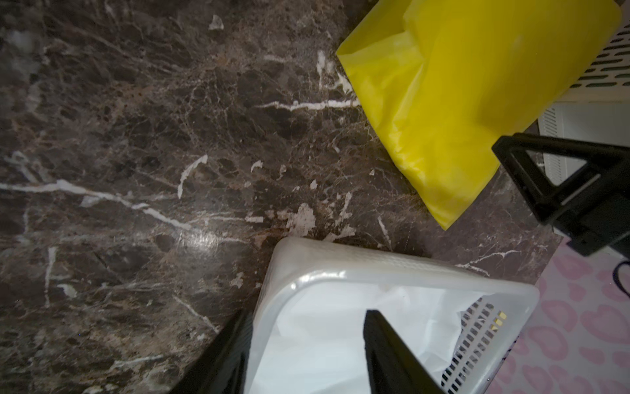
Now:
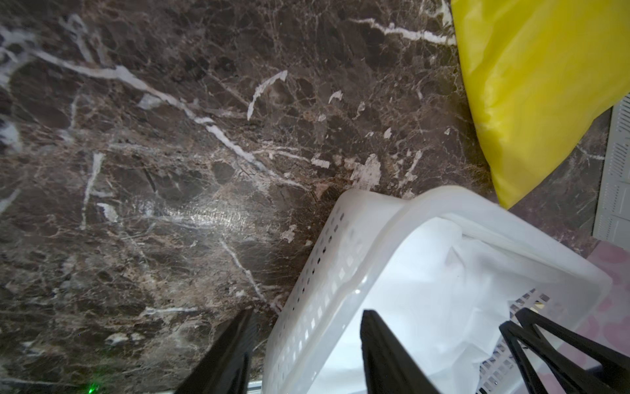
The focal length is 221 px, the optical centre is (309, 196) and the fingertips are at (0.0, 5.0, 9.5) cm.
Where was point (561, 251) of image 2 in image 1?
[473, 281]
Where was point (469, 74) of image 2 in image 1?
[376, 128]
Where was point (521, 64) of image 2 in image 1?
[416, 116]
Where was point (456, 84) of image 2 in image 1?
[370, 134]
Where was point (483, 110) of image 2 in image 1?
[395, 155]
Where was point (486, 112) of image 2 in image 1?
[397, 156]
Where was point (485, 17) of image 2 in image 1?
[375, 86]
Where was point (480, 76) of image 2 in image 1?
[383, 131]
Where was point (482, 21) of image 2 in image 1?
[374, 89]
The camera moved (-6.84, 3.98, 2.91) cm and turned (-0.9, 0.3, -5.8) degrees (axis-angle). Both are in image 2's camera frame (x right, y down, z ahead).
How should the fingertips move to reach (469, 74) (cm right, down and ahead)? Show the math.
Same point in image 1: (376, 128)
Lens distortion: small
With the camera's turn undone = (376, 128) rotated by (0.9, -0.3, 5.8) degrees = (382, 131)
Shift in x = 382 - 469 = -87 px
Pixels from centre = 382 - 309 = 73 px
Depth = (focal length * move right - pixels from centre * move ahead) / shift = (221 * (-6.84) - 73 * 2.91) / (-87) = (-1511.64 - 212.43) / (-87) = -1724.07 / (-87) = 19.8 cm
Right of the camera ≈ 14.4 cm
Down from the camera ≈ -10.2 cm
From the fingertips = (right, down, depth) - fingertips = (14.4, -10.2, 19.8) - (0.0, 5.0, 9.5) = (14.4, -15.2, 10.3) cm
If I closed now, would that point be between the fingertips? no
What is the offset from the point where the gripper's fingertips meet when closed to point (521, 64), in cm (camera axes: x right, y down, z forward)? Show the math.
Same point in image 1: (416, 116)
Lens distortion: small
With the camera's turn undone = (416, 116) rotated by (0.9, -0.3, 5.8) degrees = (423, 124)
Shift in x = 423 - 521 = -98 px
Pixels from centre = 423 - 309 = 114 px
Depth = (focal length * move right - pixels from centre * move ahead) / shift = (221 * (-6.84) - 114 * 2.91) / (-98) = (-1511.64 - 331.74) / (-98) = -1843.38 / (-98) = 18.8 cm
Right of the camera ≈ 18.2 cm
Down from the camera ≈ -10.6 cm
From the fingertips = (right, down, depth) - fingertips = (18.2, -10.6, 18.8) - (0.0, 5.0, 9.5) = (18.2, -15.6, 9.3) cm
If I closed now, would that point be between the fingertips? no
